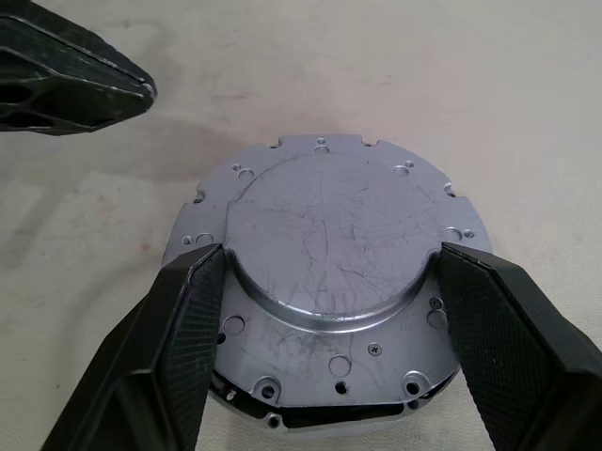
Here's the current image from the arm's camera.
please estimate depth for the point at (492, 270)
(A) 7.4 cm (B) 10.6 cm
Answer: (A)
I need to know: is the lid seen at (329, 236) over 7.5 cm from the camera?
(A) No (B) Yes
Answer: (B)
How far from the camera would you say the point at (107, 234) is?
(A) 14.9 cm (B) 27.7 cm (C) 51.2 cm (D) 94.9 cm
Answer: (A)
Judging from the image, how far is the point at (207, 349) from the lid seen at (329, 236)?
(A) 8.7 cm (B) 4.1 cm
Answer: (B)
